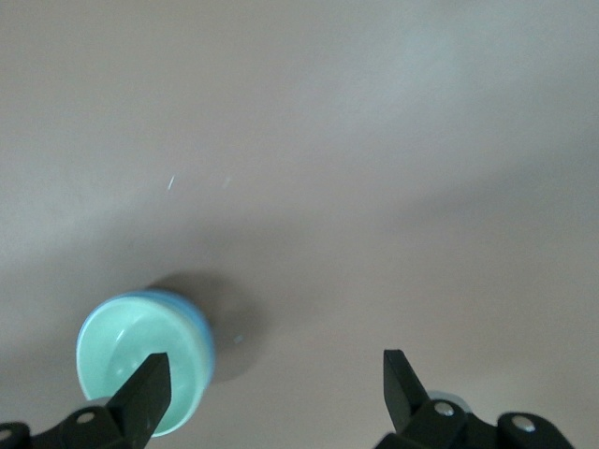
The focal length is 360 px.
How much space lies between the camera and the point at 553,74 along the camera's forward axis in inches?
14.14

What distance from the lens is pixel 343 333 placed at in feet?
1.32

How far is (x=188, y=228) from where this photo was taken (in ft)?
1.27

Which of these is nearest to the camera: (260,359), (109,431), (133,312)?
(109,431)

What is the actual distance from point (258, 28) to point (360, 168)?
17.0 cm

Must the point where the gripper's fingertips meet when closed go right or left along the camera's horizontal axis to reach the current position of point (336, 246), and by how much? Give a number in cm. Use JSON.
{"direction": "right", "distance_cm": 4.8}

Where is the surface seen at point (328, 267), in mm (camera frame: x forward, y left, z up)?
(390, -28, -45)

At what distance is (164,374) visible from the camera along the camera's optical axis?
0.469 ft

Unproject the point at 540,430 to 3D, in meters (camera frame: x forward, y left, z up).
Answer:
(0.091, -0.061, -0.052)

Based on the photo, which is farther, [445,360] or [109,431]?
[445,360]

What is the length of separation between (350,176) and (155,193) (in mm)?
205

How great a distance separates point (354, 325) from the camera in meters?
0.40

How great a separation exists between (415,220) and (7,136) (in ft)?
1.41

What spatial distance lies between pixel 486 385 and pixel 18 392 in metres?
0.53

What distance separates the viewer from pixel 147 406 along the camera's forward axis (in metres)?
0.13

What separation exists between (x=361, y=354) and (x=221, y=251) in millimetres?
193

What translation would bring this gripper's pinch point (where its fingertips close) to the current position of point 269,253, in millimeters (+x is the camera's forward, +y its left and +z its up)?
(226, 24, 31)

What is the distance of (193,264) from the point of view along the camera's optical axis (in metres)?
0.39

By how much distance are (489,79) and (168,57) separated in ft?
1.06

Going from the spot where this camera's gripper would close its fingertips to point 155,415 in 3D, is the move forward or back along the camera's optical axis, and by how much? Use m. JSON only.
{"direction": "back", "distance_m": 0.031}

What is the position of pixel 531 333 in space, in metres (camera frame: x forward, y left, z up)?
(0.394, -0.252, -0.118)

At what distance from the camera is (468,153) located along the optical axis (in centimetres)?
36.8

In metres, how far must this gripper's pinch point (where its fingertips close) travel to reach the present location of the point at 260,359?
0.26

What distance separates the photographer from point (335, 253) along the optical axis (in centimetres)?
38.8

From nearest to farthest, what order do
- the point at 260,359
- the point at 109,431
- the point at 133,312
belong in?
1. the point at 109,431
2. the point at 133,312
3. the point at 260,359

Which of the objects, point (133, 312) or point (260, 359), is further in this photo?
point (260, 359)
